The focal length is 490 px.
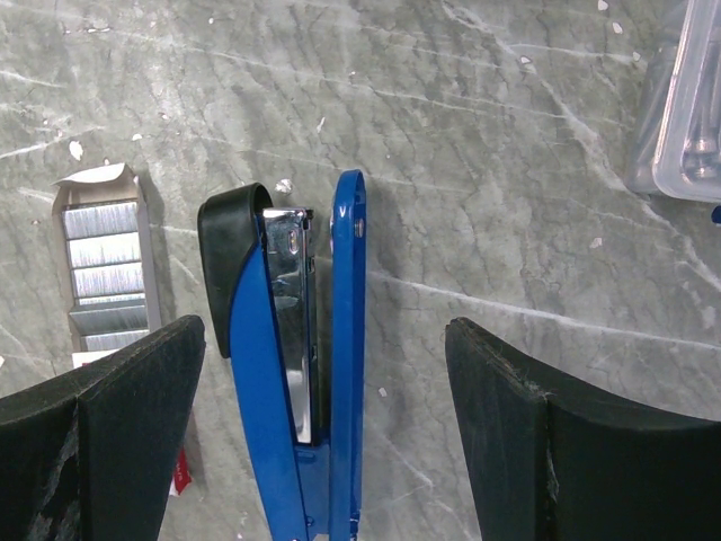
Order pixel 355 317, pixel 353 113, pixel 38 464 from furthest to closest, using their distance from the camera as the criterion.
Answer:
pixel 353 113 > pixel 355 317 > pixel 38 464

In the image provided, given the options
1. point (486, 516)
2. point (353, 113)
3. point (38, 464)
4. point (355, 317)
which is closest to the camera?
point (38, 464)

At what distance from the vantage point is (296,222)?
0.184 metres

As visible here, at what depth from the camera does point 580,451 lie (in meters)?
0.066

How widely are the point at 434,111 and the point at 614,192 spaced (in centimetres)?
8.0

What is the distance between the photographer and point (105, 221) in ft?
0.666

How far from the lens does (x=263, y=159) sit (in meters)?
0.206

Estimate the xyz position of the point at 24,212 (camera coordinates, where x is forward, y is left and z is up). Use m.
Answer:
(0.214, 0.152, 0.026)

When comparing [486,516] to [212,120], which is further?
[212,120]

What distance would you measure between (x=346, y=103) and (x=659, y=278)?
147mm

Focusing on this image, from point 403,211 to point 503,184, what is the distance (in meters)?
0.042

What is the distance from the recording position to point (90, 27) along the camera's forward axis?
205 mm

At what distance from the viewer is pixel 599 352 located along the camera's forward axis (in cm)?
20.7

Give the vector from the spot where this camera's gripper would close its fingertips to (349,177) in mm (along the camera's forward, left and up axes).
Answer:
(30, -7, 52)

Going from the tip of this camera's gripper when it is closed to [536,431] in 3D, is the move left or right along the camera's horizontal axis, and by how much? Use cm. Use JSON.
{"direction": "right", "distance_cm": 4.0}

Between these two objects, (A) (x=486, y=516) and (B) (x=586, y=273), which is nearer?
(A) (x=486, y=516)

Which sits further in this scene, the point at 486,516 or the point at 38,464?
the point at 486,516

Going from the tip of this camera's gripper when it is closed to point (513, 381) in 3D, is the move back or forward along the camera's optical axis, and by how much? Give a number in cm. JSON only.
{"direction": "back", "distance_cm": 5.6}

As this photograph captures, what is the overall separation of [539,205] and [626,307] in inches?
2.18

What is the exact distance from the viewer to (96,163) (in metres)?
0.210

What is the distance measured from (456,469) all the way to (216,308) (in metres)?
0.124

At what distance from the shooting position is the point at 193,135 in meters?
0.207

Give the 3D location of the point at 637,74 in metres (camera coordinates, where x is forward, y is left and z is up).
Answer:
(0.196, -0.109, 0.078)

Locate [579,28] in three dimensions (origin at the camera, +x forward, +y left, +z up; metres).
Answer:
(0.195, -0.087, 0.096)

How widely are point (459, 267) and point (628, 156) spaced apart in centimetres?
8.0

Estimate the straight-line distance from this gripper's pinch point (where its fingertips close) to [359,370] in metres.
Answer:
0.052

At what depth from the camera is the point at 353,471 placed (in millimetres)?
194
